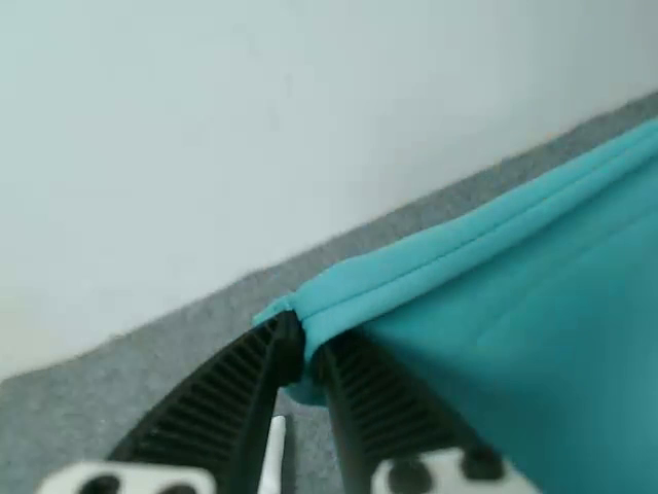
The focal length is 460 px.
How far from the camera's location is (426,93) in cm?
46.4

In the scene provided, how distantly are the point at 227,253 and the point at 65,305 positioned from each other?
191 mm

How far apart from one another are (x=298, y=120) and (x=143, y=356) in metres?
0.31

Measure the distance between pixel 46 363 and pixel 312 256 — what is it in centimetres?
35.7

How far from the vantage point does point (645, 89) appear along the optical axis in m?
0.51

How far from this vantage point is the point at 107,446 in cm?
45.3

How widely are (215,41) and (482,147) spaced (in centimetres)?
29.7

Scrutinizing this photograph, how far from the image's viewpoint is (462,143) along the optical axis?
505mm

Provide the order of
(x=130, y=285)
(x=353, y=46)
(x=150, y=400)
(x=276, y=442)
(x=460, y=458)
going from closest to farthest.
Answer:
(x=460, y=458) < (x=276, y=442) < (x=353, y=46) < (x=150, y=400) < (x=130, y=285)

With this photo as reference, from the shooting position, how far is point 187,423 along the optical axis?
0.289 feet

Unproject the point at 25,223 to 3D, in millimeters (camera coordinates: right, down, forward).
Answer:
(-297, -24, 458)

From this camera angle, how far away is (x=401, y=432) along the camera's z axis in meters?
0.09

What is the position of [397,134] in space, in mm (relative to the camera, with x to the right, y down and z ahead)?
(72, -119, 483)

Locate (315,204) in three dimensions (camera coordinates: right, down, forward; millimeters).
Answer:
(-14, -49, 513)

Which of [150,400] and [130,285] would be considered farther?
[130,285]

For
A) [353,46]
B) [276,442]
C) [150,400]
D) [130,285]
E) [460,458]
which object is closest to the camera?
[460,458]

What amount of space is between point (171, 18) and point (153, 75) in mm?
50

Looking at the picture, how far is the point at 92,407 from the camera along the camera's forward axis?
1.627ft

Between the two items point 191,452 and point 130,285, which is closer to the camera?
point 191,452

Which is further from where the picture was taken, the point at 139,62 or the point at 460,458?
the point at 139,62

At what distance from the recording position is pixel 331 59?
427mm

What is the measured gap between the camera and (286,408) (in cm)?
40.8

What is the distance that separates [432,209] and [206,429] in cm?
45.2
